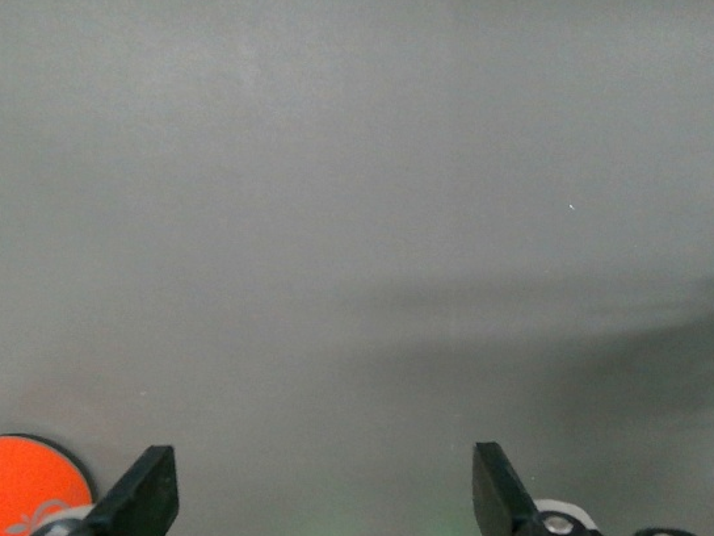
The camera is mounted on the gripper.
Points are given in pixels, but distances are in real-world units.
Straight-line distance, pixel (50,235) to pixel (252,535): 44.9 centimetres.
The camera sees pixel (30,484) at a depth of 57.7 centimetres.
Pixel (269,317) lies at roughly 59.3 centimetres from the camera.
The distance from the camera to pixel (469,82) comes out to 54.1 centimetres.
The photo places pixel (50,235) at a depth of 56.8 centimetres.
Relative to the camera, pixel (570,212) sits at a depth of 57.3 centimetres.
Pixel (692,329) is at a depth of 60.6 centimetres.
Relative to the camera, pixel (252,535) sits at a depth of 65.8 centimetres.
